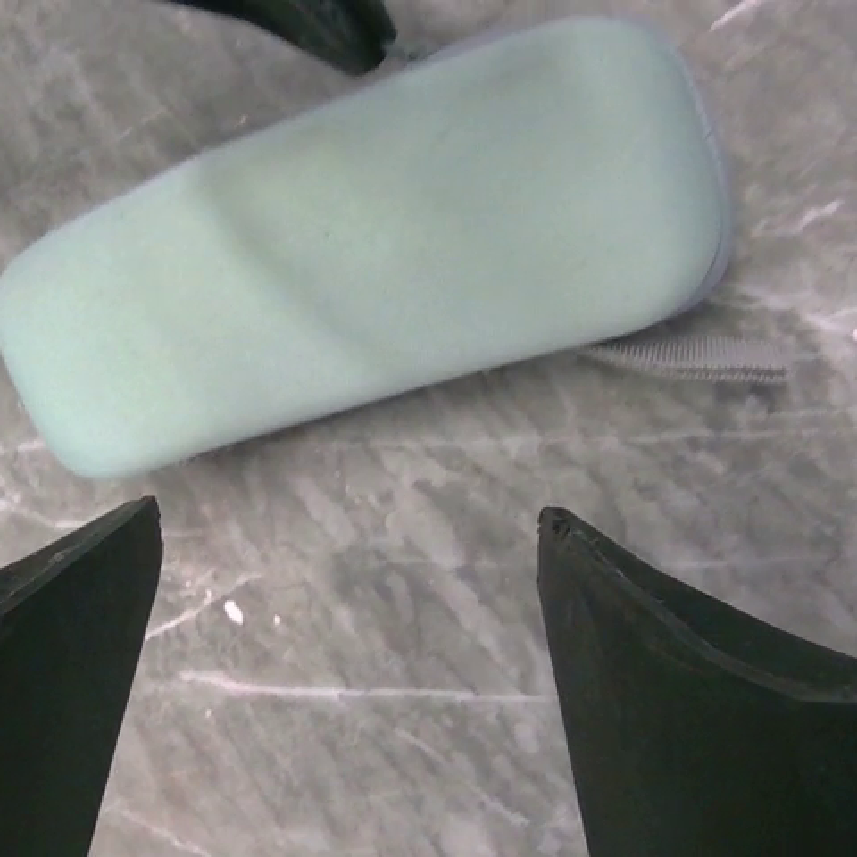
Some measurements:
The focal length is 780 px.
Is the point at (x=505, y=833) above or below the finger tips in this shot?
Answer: The point at (x=505, y=833) appears below the finger tips in the shot.
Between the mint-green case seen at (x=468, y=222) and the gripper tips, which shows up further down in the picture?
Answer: The gripper tips are further down in the picture.
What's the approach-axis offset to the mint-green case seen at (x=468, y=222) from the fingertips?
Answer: Something like 2.2in.
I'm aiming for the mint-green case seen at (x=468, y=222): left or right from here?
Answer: I'm going with right.
